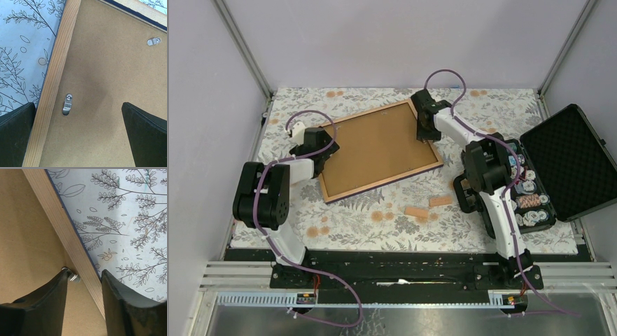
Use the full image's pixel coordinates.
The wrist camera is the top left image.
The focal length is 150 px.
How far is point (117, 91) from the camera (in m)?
0.18
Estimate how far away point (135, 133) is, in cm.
11.3
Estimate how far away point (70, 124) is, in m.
0.16
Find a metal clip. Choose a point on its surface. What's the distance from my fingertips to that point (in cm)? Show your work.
Where the fingertips would meet: pixel (79, 104), depth: about 14.9 cm
Metal clip: pixel (67, 104), depth: about 15.9 cm
Forward = object depth - fingertip depth = 15.9 - 14.9 = 1.0 cm
Right of the fingertips: about -1.3 cm
Down from the fingertips: about 0.2 cm
Total distance = sqrt(forward^2 + right^2 + down^2) = sqrt(1.0^2 + (-1.3)^2 + 0.2^2) = 1.7 cm
